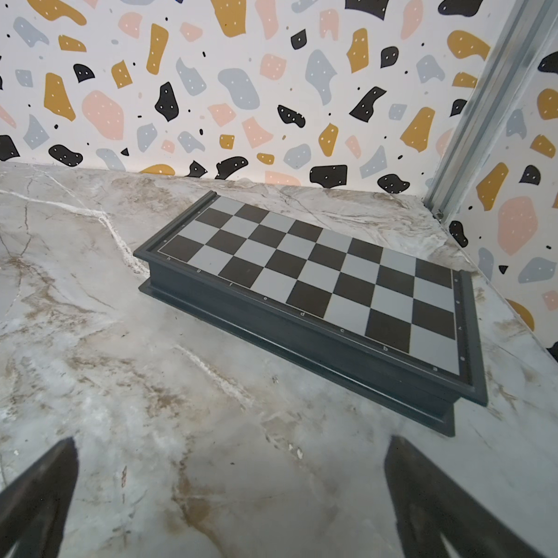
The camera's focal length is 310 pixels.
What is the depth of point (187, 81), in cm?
40.9
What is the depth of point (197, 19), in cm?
37.2
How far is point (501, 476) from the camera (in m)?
0.180
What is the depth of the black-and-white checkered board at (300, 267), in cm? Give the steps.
Real size ≈ 22.3 cm
Edges: (185, 225), (461, 326)
Apparent size = sqrt((461 - 185)^2 + (326 - 225)^2) = 294 px
Depth = focal length * real size / apparent size = 310 * 22.3 / 294 = 23.5 cm
